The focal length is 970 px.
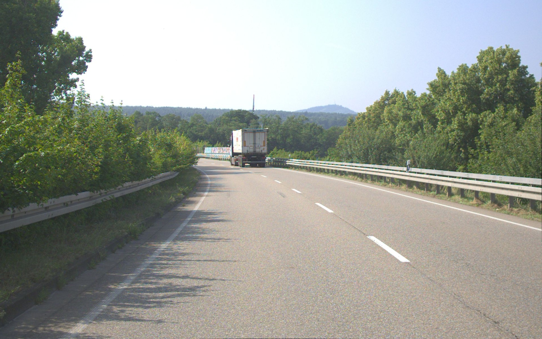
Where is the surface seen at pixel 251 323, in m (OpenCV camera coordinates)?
(-0.16, 1.41, 8.76)

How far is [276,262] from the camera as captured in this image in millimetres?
13622

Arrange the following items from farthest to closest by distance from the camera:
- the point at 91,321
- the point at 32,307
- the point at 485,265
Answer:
the point at 485,265 → the point at 32,307 → the point at 91,321

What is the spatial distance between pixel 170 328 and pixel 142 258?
590 cm

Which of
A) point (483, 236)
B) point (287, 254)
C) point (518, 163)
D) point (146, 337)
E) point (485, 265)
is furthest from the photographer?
point (518, 163)

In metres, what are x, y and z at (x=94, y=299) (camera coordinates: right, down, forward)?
(-1.84, 1.40, 10.20)

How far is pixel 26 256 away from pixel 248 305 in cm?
373

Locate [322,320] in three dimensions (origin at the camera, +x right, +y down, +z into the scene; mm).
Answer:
(484, 1396, 8826)

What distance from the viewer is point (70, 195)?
15.4 metres

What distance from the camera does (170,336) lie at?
8.19 metres

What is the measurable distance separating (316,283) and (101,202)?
8.17 m

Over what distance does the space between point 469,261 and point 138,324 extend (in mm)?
6234

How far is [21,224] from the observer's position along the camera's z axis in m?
12.5

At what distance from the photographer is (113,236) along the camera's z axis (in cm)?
1524

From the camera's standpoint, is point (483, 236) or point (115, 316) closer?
point (115, 316)

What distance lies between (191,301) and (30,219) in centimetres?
386

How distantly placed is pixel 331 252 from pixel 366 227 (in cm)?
473

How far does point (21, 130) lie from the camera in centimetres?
1158

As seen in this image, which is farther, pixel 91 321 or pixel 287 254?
pixel 287 254

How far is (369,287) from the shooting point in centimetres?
1100

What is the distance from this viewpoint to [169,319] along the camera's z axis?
895 cm

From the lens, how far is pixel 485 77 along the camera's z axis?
62.7 m

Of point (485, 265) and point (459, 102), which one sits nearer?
point (485, 265)
